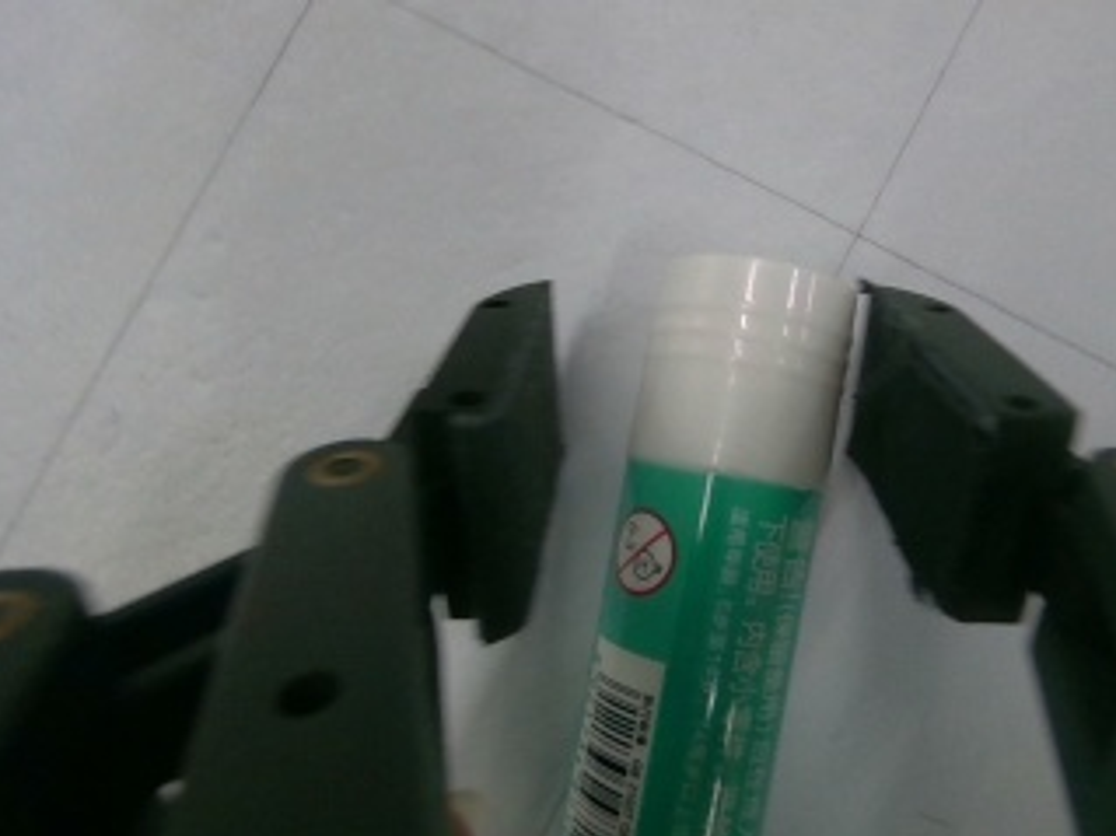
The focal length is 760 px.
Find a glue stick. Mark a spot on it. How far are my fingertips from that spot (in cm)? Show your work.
Where the fingertips would meet: at (691, 386), depth: about 10.8 cm
Glue stick: at (753, 323), depth: about 9.0 cm
Ahead = object depth - fingertip depth = 9.0 - 10.8 = -1.8 cm
Right of the fingertips: about 0.7 cm
Down from the fingertips: about -0.7 cm
Total distance = sqrt(ahead^2 + right^2 + down^2) = sqrt((-1.8)^2 + 0.7^2 + (-0.7)^2) = 2.1 cm
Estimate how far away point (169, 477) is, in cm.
11.5
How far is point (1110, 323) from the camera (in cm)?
11.1
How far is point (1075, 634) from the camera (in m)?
0.071
